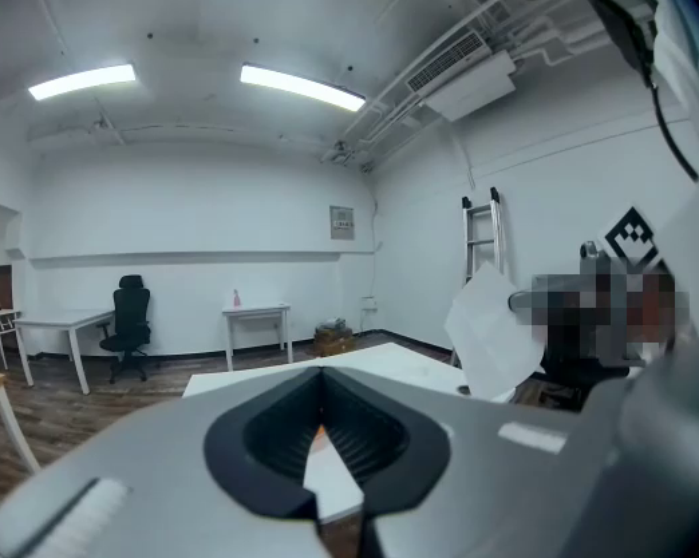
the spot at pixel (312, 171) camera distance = 2.67 meters
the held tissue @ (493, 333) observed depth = 0.24 meters
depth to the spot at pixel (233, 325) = 2.23 meters
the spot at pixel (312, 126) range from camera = 2.18 meters
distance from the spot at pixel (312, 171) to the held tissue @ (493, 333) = 3.01 meters
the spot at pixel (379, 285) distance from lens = 3.24 meters
